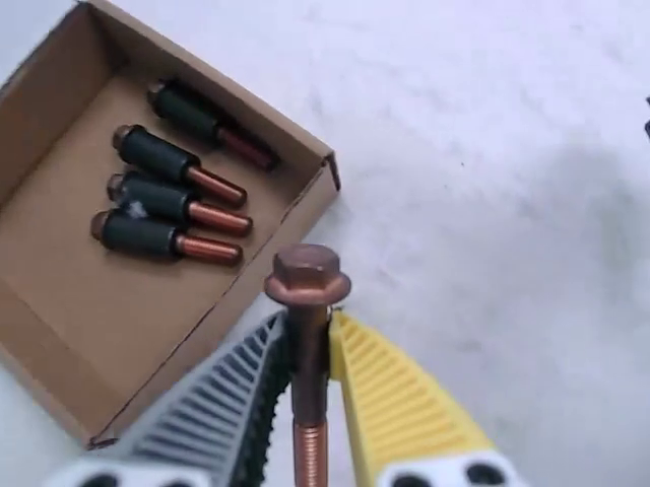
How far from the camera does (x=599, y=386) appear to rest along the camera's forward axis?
0.199 meters

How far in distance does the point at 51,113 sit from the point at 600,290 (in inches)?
11.61

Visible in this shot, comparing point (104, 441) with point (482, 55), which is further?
point (482, 55)

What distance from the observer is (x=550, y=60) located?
24.0 cm

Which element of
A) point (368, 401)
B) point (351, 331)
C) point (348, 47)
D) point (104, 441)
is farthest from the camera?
point (348, 47)

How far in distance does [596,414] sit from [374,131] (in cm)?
16.9

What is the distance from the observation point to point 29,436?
23.8 cm

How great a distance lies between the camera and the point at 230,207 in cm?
24.7

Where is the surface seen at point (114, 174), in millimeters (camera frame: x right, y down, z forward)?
(-121, -39, 263)

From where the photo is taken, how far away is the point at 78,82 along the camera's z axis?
25.7 cm

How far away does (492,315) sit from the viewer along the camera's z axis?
214 millimetres

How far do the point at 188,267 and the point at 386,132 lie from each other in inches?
5.03

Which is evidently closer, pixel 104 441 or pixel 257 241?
pixel 104 441

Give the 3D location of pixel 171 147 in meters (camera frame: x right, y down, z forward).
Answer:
(-0.083, -0.051, 0.244)

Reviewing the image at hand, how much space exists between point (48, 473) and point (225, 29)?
26.3 centimetres

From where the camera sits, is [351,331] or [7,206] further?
[7,206]

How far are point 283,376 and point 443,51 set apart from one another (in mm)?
209

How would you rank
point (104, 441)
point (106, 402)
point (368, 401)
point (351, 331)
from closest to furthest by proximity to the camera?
point (368, 401)
point (351, 331)
point (104, 441)
point (106, 402)

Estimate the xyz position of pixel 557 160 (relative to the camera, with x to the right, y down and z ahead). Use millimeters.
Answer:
(114, -41, 227)

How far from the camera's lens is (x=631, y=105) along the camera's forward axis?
22.7cm

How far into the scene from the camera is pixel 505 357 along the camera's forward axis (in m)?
0.208

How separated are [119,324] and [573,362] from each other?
8.68 inches

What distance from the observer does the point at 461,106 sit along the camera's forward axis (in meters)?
0.242
